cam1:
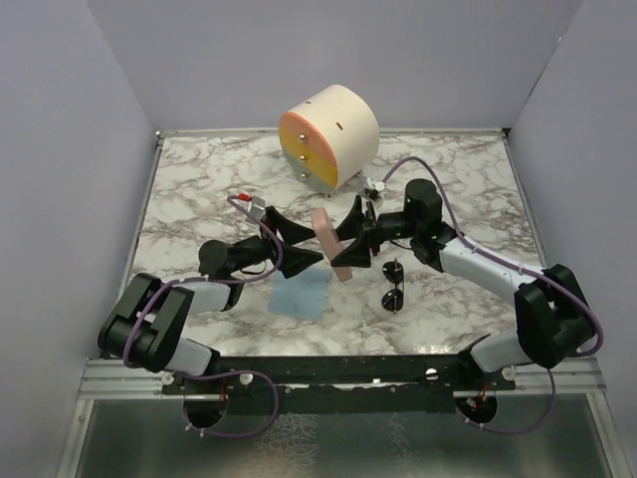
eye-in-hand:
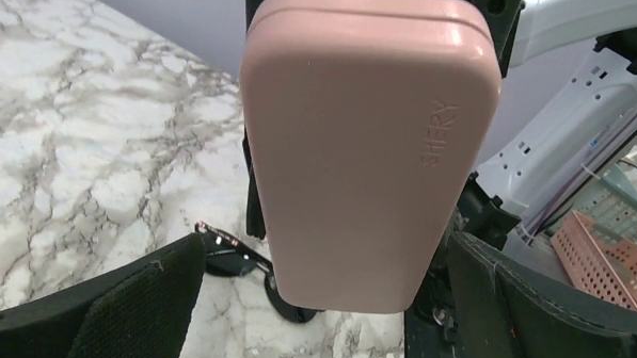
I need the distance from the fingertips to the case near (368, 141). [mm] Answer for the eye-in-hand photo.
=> 47 millimetres.
